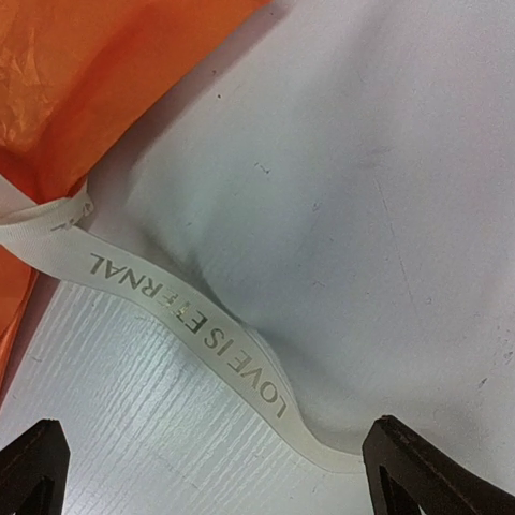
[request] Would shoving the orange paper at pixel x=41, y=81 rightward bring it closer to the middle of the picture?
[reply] Yes.
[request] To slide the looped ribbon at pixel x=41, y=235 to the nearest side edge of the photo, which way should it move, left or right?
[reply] Left.
